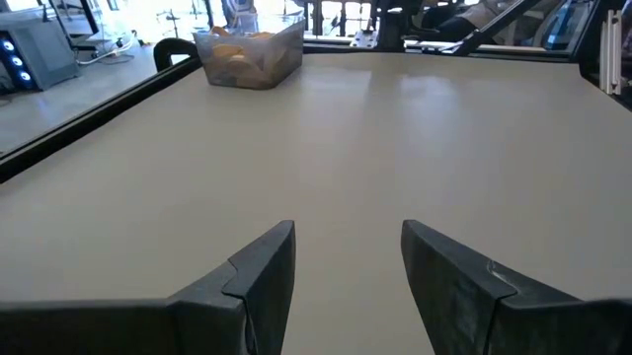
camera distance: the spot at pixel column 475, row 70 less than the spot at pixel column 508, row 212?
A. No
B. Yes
A.
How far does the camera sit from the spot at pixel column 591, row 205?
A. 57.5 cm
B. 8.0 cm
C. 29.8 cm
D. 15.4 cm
C.
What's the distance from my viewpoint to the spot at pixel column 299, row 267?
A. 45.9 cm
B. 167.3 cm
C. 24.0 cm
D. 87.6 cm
C.
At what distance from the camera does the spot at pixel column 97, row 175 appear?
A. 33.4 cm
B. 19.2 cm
A.
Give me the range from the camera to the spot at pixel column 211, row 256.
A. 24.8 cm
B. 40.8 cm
A.
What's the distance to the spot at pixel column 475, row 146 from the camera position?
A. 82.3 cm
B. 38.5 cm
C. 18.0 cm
B.
